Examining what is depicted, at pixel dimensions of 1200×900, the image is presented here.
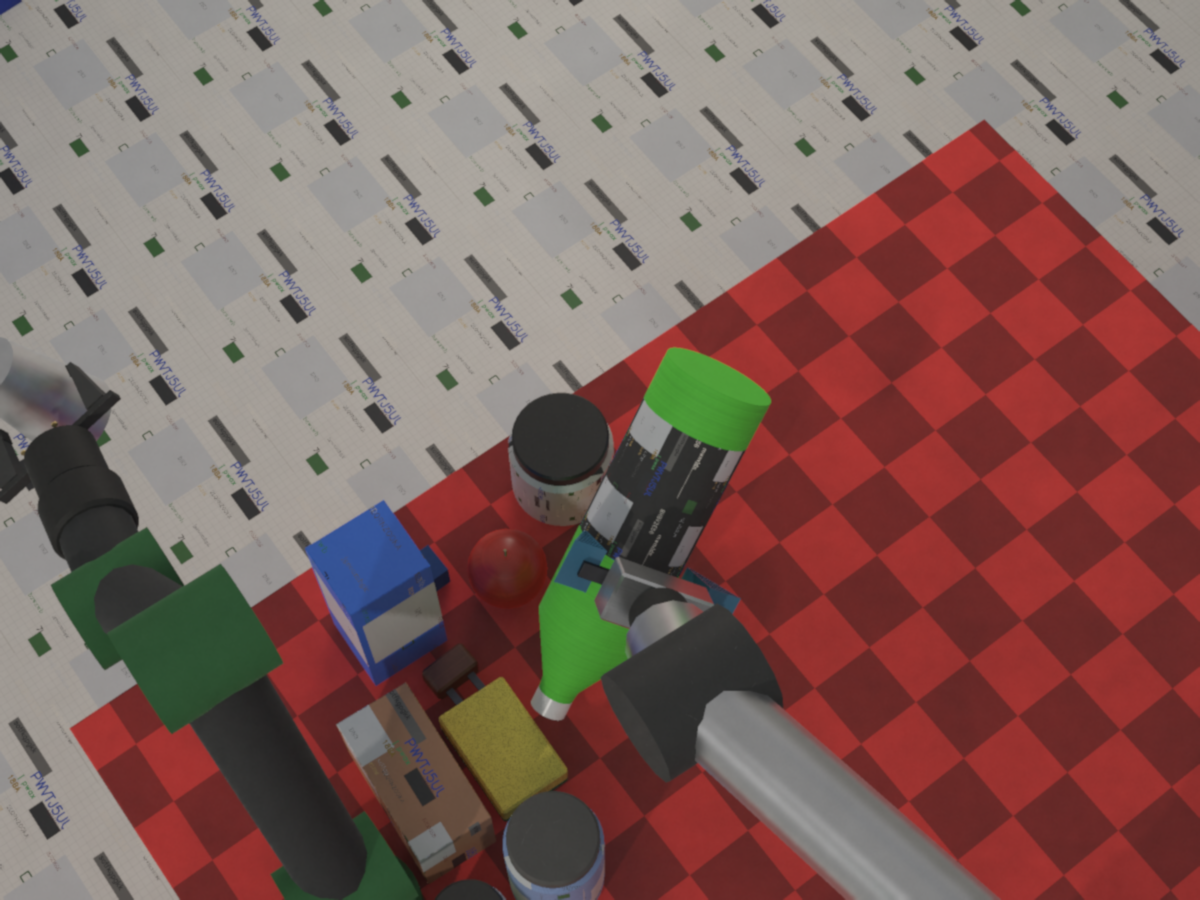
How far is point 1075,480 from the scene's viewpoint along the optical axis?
159.1 cm

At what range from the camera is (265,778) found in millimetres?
1185

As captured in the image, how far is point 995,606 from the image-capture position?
60.70 inches

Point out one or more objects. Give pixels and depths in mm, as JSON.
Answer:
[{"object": "sponge", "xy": [503, 747], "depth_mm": 1460}, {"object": "box", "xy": [417, 782], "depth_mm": 1395}]

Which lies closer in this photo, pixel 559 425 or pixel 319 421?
pixel 559 425

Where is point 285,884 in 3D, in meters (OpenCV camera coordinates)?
(-0.223, 0.308, 1.293)

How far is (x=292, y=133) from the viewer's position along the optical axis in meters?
2.500

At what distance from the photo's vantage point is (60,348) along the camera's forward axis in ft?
7.736

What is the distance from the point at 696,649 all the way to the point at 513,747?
308 millimetres

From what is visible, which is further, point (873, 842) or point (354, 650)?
point (354, 650)

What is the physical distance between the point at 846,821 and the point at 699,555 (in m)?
0.454

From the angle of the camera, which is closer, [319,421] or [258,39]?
[319,421]

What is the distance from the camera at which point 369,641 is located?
1.422 metres

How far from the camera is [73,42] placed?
256.6cm

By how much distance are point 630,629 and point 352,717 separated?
26.5 centimetres

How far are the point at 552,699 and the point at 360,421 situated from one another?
0.929m

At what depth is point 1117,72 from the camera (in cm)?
254.2

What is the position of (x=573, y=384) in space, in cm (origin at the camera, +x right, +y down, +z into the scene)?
(-3.4, -8.4, 233.5)
